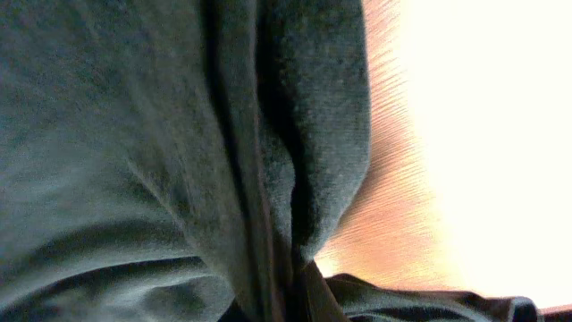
The image puts the spot at pixel (300,270) at a depth of 77 millimetres.
The z-distance from the camera to the spot at pixel (136,23) is 87 millimetres.
Measured point to point, the spot at pixel (300,270) and the spot at pixel (71,48) are 100 millimetres apart.
From the spot at pixel (136,23) to the spot at pixel (386,193) it is 129 millimetres.
The straight-line distance between the spot at pixel (209,96) and the spot at pixel (515,296) is 273 millimetres.
The spot at pixel (209,96) appears at a camera distance of 100 millimetres.
In the comparison between the spot at pixel (386,193) and the spot at pixel (71,48), the closer to the camera is the spot at pixel (71,48).
Measured from the camera, the spot at pixel (515,296) is 224 millimetres away.
